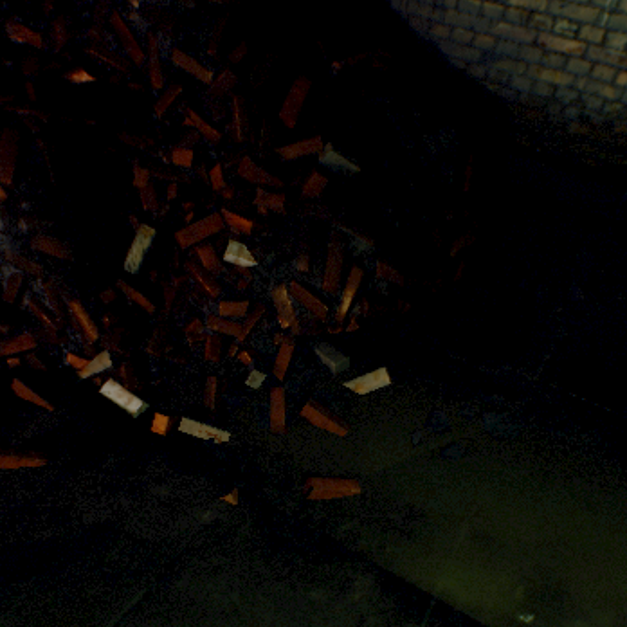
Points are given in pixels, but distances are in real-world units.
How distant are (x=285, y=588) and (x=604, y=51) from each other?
372 centimetres

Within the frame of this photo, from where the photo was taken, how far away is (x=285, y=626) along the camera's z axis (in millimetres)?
2583

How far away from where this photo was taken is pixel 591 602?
291 centimetres

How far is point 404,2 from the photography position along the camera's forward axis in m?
4.40

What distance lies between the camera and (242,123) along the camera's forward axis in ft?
12.7

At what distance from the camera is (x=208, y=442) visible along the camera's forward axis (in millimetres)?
3441

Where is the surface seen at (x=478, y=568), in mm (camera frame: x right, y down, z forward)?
(905, 1415, 3009)

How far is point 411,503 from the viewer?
326 cm

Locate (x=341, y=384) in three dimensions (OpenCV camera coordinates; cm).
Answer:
(18, 51, 386)

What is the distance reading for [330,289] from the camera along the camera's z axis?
12.9 feet

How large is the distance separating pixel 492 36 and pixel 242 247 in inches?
84.5

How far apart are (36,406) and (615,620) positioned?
3515 millimetres

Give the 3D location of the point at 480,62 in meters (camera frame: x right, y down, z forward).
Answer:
(1.12, -1.64, 4.37)

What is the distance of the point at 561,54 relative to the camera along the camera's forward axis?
4.10 meters

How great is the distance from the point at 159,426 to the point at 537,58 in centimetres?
339

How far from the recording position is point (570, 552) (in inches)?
122
